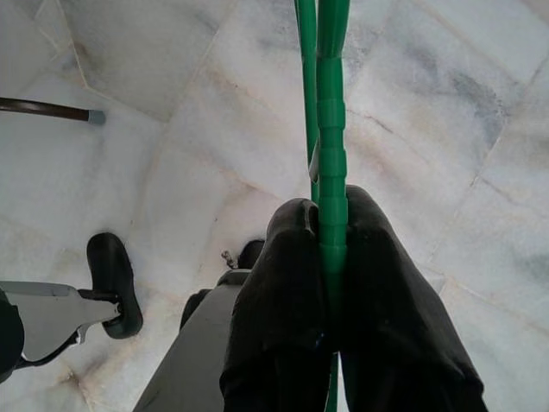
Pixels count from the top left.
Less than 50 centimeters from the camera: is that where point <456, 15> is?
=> no
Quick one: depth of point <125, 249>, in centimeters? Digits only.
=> 64.9
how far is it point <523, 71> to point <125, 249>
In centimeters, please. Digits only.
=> 80.4
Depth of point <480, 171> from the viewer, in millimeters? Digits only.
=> 644
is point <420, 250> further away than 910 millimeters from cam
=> no
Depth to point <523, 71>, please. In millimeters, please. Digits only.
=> 637
